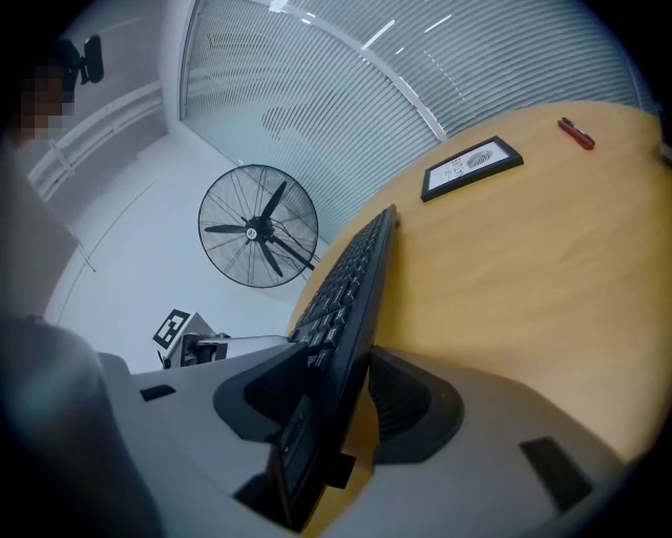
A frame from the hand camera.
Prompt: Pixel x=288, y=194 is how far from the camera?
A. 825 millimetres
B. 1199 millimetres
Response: A

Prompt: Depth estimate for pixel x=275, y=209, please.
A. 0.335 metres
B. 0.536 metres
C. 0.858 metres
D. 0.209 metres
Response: C

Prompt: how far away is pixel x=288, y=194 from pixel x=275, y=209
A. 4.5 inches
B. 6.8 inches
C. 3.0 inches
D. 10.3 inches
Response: A

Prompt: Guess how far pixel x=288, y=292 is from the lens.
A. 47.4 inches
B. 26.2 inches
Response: A

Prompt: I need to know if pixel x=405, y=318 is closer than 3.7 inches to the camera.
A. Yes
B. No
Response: B

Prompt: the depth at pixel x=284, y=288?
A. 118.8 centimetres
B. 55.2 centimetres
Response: A

